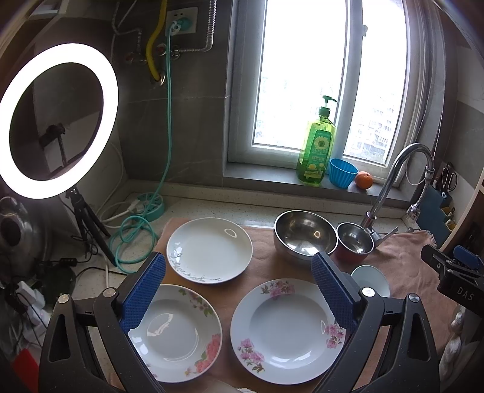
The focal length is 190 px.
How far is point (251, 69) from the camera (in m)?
0.47
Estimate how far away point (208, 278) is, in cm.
33.7
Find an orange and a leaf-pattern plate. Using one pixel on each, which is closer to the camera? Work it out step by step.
Orange: at (364, 180), depth ≈ 55.7 cm
Leaf-pattern plate: at (209, 250), depth ≈ 40.0 cm
Depths: 40.0 < 55.7
Closer to the camera: leaf-pattern plate
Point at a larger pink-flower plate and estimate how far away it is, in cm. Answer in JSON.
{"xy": [287, 329], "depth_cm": 26.0}
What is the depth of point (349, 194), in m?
0.56
